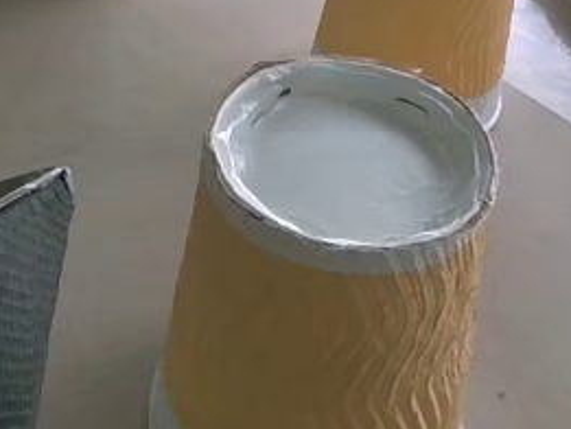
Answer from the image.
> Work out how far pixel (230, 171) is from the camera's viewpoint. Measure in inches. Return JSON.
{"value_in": 6}
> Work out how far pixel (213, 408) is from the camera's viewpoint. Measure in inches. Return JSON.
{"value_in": 7}
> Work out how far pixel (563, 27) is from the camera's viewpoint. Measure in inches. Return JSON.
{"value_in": 14}
